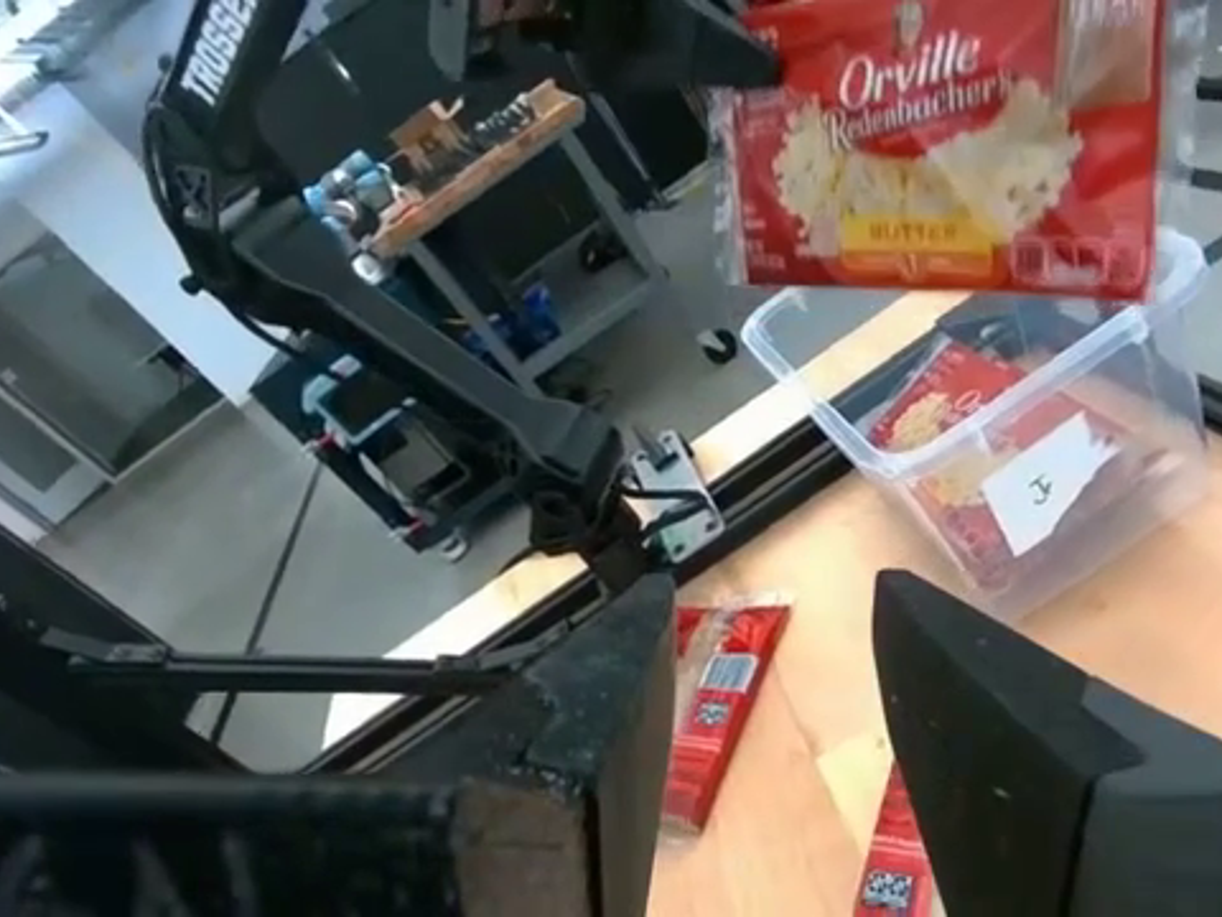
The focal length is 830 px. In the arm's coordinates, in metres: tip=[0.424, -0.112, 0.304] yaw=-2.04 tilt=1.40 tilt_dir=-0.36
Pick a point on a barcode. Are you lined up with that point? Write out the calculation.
Barcode: at (729, 673)
Going straight down, the gripper lands: below the image
Gap right in the image ≈ -0.164 m
Gap up in the image ≈ 0.298 m
Image right, in the arm's axes = (cos(yaw), sin(yaw)) = (cos(-2.04), sin(-2.04)) = (-0.452, -0.892)
Image up, in the arm's axes = (-sin(yaw), cos(yaw)) = (0.892, -0.452)
Move = gap right × image right + gap up × image up = -0.164 × (-0.452, -0.892) + 0.298 × (0.892, -0.452) = (0.340, 0.012) m
Target = tip + move = (0.424, -0.112) + (0.340, 0.012) = (0.764, -0.100) m
Distance to move = √(0.340² + 0.012²) = 0.340 m
Lined up (within 0.02 m)? 0.340 ≥ 0.02, so no
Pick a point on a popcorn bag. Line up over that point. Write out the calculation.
Popcorn bag: at (945, 164)
Going straight down, the gripper lands: below the image
Gap right in the image ≈ 0.068 m
Gap up in the image ≈ 0.202 m
Image right, in the arm's axes = (cos(yaw), sin(yaw)) = (cos(-2.04), sin(-2.04)) = (-0.452, -0.892)
Image up, in the arm's axes = (-sin(yaw), cos(yaw)) = (0.892, -0.452)
Move = gap right × image right + gap up × image up = 0.068 × (-0.452, -0.892) + 0.202 × (0.892, -0.452) = (0.149, -0.152) m
Target = tip + move = (0.424, -0.112) + (0.149, -0.152) = (0.573, -0.264) m
Distance to move = √(0.149² + (-0.152)²) = 0.213 m
Lined up before the move (within 0.02 m)? 0.213 ≥ 0.02, so no
